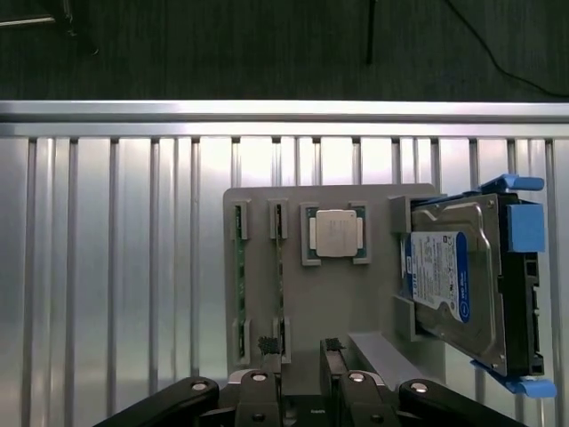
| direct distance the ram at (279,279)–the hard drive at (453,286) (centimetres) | 15 |
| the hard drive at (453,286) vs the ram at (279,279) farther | ram |
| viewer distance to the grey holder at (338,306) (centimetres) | 33 |
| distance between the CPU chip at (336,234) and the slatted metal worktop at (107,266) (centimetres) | 22 |
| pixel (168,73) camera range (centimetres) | 119 |
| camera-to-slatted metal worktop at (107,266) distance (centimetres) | 33 |
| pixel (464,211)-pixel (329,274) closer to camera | pixel (464,211) |
